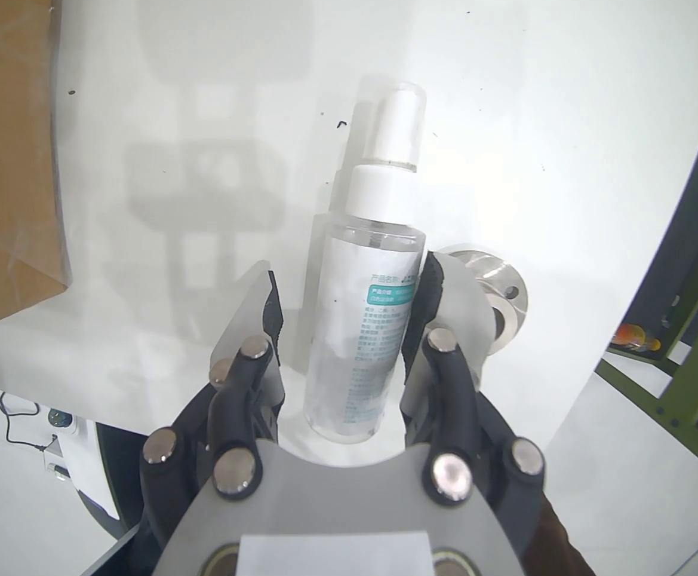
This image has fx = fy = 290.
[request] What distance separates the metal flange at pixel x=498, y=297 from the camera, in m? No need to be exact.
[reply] 0.13m, roughly.
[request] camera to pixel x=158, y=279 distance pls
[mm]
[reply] Somewhere near 144mm.
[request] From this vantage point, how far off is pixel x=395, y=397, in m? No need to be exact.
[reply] The depth is 0.17m.
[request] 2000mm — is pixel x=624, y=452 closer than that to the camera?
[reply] Yes
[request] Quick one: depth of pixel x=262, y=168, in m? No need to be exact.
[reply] Pixel x=262, y=168 sits about 0.12m away.
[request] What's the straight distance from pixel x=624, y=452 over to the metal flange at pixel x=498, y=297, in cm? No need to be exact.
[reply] Straight line: 141cm.
